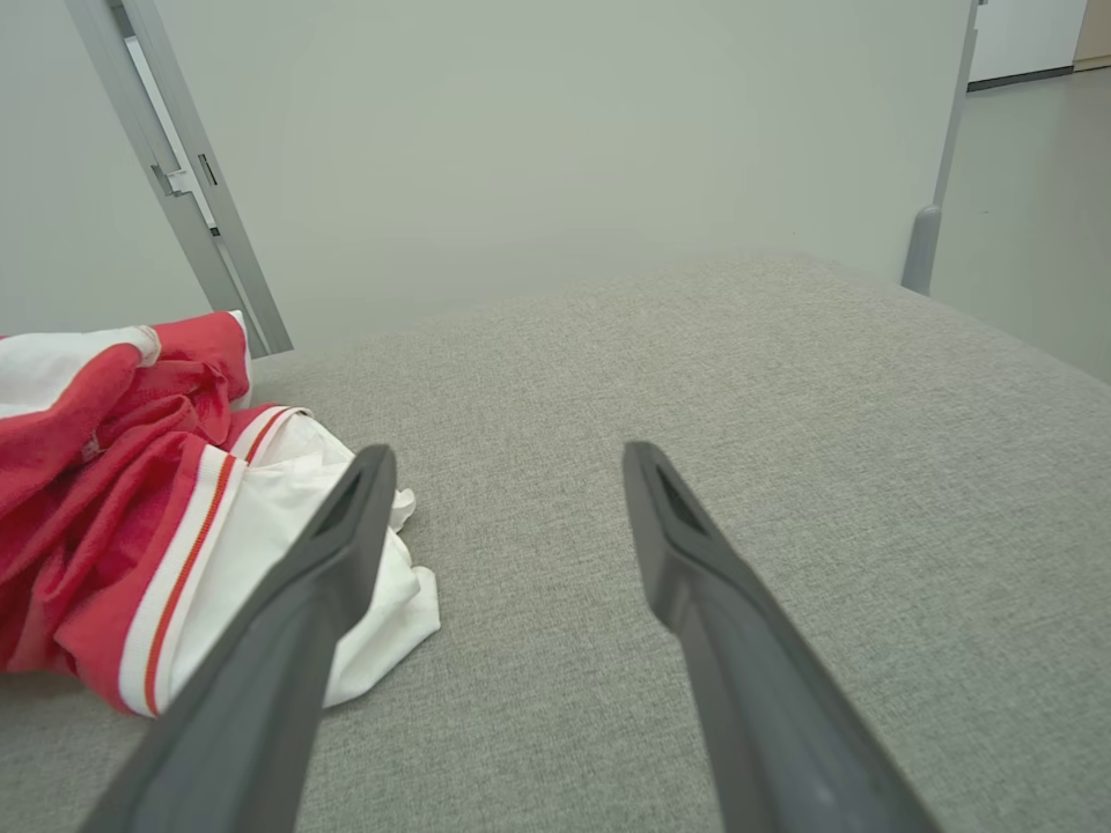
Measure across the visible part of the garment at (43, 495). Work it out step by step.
Real size: about 12.5 cm
Edge pixels: (37, 334), (51, 669)
Size in pixels = sqrt((51 - 37)^2 + (669 - 334)^2) = 335 px
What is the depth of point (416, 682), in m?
0.202
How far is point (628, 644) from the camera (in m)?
0.200
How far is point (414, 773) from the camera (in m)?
0.180
